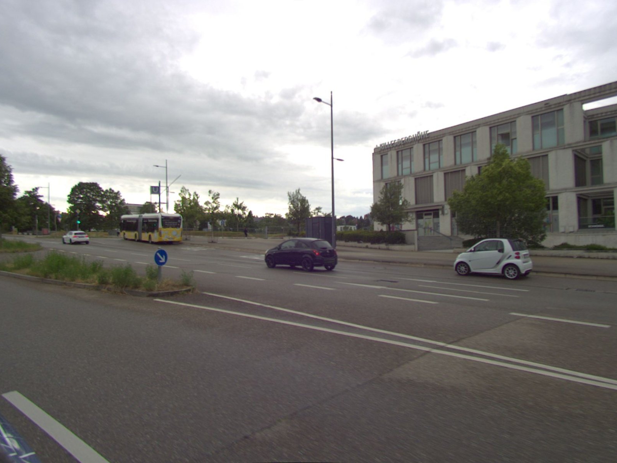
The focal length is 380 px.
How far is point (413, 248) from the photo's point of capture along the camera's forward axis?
113 feet

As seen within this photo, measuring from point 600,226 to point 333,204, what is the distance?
26.0 m

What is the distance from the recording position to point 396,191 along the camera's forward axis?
34967 millimetres

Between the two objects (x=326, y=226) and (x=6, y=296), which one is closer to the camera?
(x=6, y=296)

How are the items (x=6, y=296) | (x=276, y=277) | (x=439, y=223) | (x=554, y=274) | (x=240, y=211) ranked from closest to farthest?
(x=6, y=296) < (x=276, y=277) < (x=554, y=274) < (x=439, y=223) < (x=240, y=211)

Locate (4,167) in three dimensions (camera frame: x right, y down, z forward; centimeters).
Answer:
(-2367, -483, 2948)

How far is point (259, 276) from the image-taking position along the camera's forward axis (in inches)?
577

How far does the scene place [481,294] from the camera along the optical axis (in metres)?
10.7

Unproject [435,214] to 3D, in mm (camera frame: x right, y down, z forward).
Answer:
(17386, -2301, 52826)

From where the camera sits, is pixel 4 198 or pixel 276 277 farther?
pixel 4 198

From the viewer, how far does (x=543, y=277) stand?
15.8 meters

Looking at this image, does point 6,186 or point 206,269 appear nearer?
point 206,269

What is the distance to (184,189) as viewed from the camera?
47.4 m

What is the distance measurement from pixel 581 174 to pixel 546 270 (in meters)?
29.3

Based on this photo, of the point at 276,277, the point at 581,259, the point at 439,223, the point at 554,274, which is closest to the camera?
the point at 276,277

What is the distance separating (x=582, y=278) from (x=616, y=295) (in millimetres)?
3691

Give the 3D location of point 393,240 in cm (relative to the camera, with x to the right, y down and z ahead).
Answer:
(759, 77, 3445)

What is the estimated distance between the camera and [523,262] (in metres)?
14.7

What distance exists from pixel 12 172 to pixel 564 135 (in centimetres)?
4756

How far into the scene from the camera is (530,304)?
919 centimetres

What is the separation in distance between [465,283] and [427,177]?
3575 cm

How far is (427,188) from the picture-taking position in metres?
48.1

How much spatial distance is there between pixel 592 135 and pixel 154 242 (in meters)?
47.5
